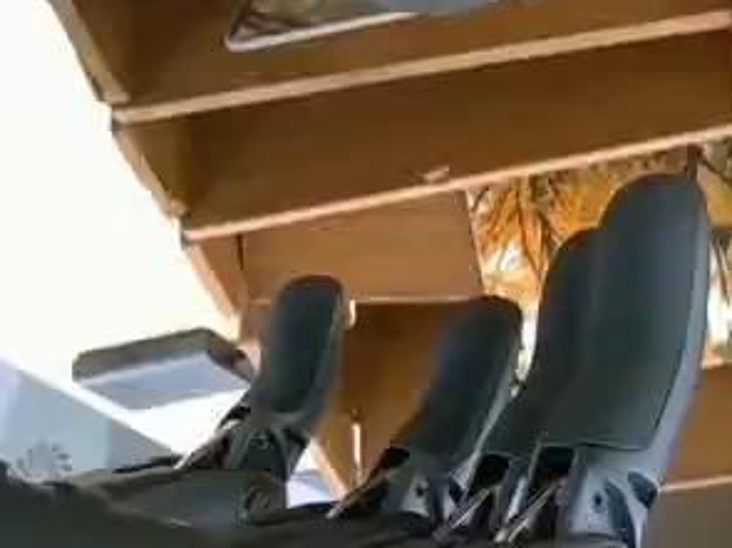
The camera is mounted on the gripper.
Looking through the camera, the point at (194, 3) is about 19 cm away.
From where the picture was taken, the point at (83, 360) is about 50 cm away.
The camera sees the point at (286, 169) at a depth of 20 cm.
